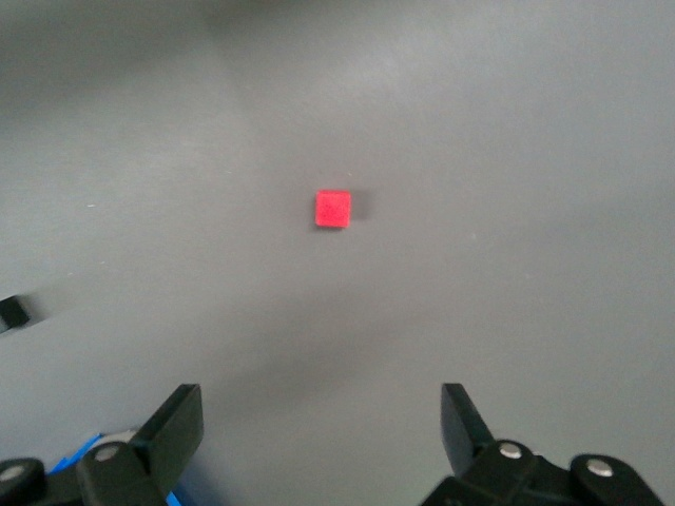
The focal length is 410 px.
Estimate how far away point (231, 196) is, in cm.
47.3
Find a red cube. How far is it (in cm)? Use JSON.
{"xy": [333, 202], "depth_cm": 45.2}
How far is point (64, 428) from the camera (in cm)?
54.2
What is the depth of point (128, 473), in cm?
9.8
